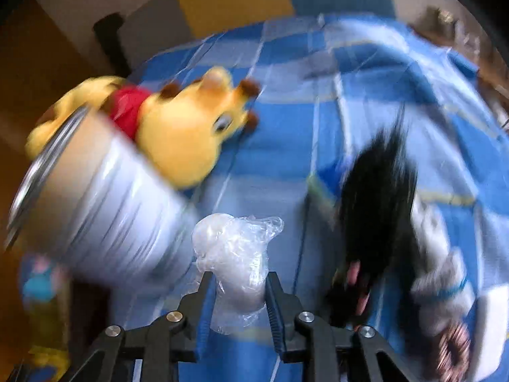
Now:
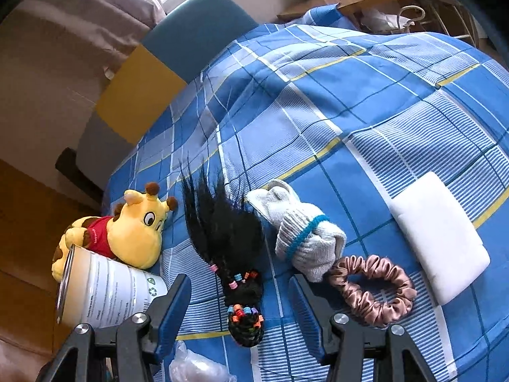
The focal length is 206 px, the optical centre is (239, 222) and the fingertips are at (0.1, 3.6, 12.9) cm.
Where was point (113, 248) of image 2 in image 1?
[148, 137]
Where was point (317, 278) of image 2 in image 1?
[435, 331]
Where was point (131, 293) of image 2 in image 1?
[155, 229]
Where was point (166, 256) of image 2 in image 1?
[214, 186]
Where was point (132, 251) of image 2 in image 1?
[177, 157]
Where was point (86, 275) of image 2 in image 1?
[90, 170]
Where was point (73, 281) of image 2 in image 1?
[62, 172]
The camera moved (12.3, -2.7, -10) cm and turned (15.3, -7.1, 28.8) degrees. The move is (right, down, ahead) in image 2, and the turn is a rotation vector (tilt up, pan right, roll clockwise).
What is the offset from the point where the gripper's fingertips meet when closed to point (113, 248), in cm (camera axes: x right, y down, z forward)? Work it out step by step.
Same point in image 1: (148, 137)
Lens distortion: too large to triangulate
Depth: about 28.6 cm
Right of the camera: about -20.3 cm
Down from the camera: about 4.2 cm
From the fingertips = (right, down, depth) - fingertips = (-20.3, 4.2, 28.6) - (0.1, 3.6, 12.9) = (-20.4, 0.6, 15.7) cm
If I closed now, would that point be between the fingertips? no
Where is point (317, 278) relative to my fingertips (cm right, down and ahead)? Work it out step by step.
Same point in image 1: (435, 331)
Lens distortion: too large to triangulate
Depth: about 15.2 cm
Right of the camera: about 6.2 cm
Down from the camera: about 4.4 cm
From the fingertips = (right, down, depth) - fingertips = (6.2, 4.4, 15.2) - (0.1, 3.6, 12.9) = (6.1, 0.8, 2.3) cm
If I closed now, would that point be between the fingertips? no
